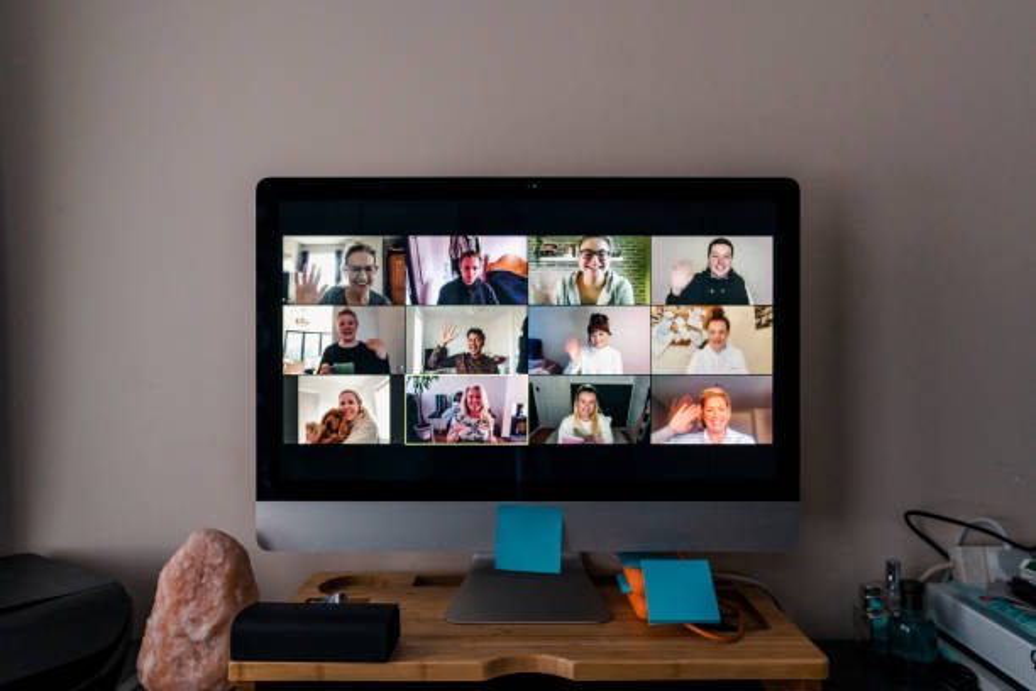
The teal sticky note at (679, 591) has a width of 8cm.
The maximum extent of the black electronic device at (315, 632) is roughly 17cm.
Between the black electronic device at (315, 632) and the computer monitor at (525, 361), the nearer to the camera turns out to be the black electronic device.
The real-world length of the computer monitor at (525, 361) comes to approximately 65cm.
